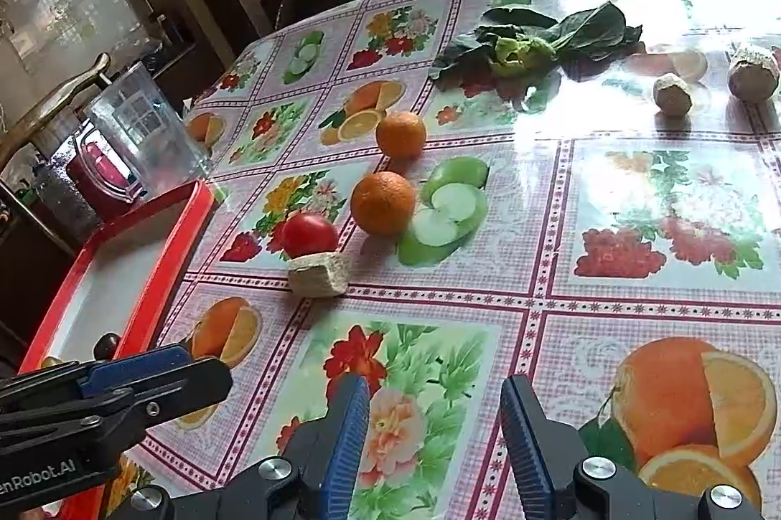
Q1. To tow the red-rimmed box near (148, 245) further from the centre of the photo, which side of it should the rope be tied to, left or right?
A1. left

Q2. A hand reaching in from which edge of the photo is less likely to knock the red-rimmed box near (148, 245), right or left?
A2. right

